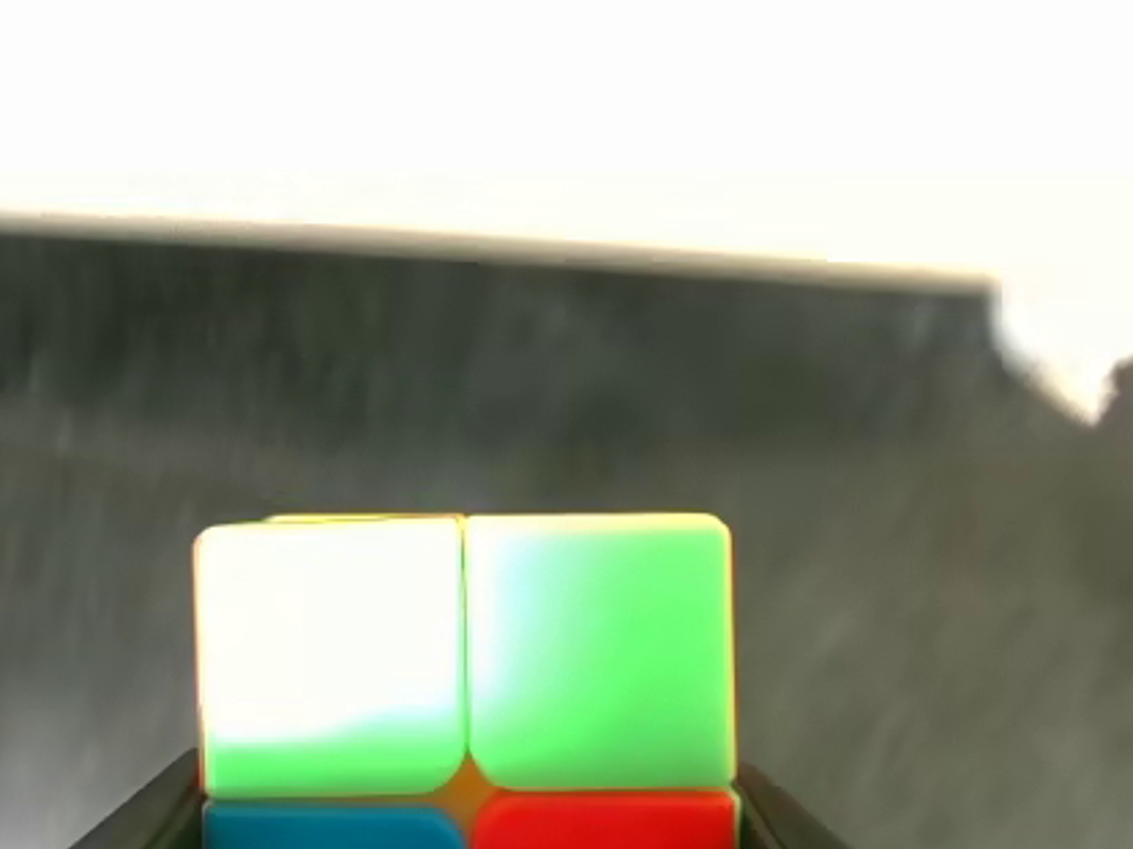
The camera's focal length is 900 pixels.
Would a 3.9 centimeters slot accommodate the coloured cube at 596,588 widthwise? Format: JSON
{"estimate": true}

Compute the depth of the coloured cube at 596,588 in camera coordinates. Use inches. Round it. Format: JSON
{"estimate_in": 3}

